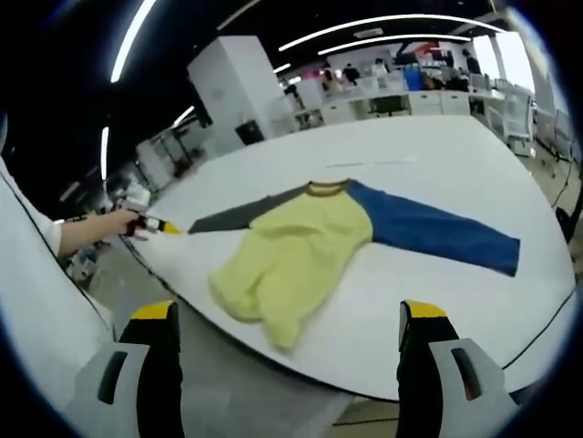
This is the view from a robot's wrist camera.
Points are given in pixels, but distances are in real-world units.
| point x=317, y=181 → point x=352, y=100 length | 211.4 cm |
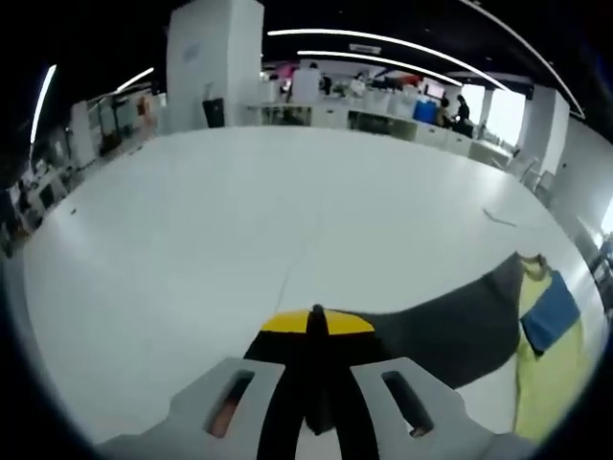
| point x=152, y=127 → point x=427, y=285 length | 244.6 cm |
